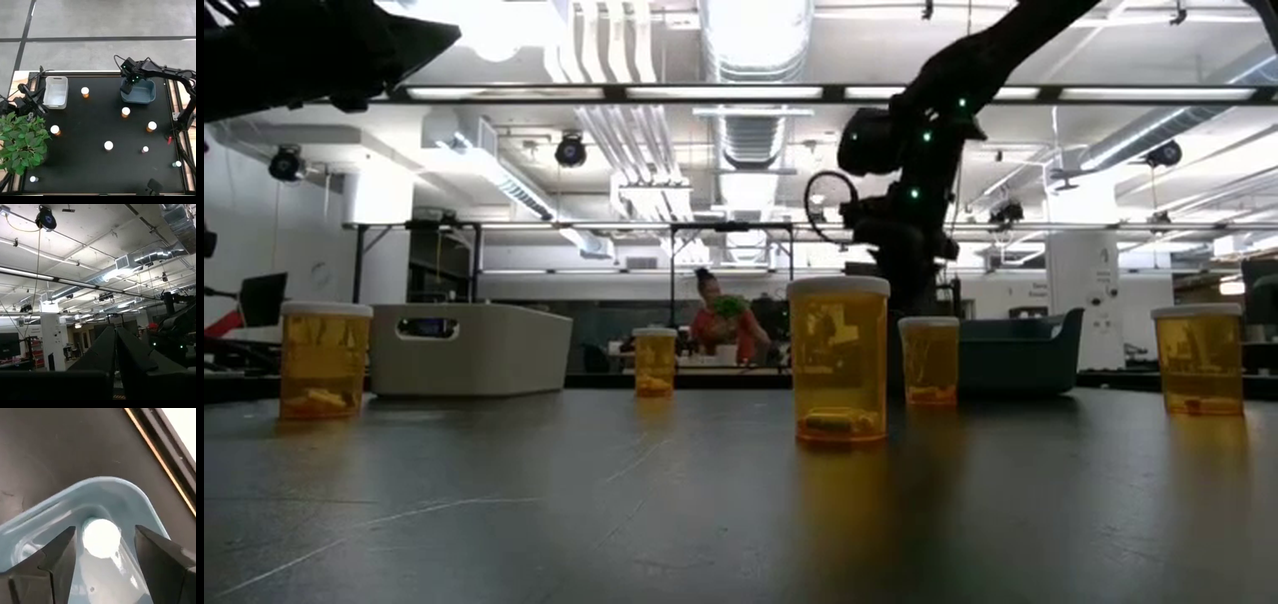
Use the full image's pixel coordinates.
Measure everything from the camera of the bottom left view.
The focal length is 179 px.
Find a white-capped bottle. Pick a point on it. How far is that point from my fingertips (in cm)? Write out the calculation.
Where the fingertips would meet: pixel (109, 535), depth ≈ 10.9 cm
White-capped bottle: pixel (100, 537), depth ≈ 13.1 cm
Forward = object depth − fingertip depth = 13.1 − 10.9 = 2.2 cm
Right of the fingertips ≈ -0.4 cm
Down from the fingertips ≈ 0.5 cm
Straight-line distance = √(forward² + right² + down²) = √(2.2² + (-0.4)² + 0.5²) = 2.3 cm
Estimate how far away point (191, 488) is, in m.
0.202
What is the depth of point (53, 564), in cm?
6.2
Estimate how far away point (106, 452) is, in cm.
19.7
